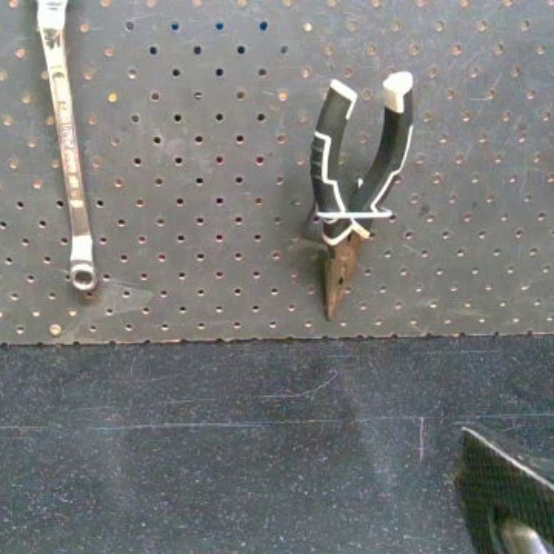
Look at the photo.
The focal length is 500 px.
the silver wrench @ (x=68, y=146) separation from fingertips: 0.25 m
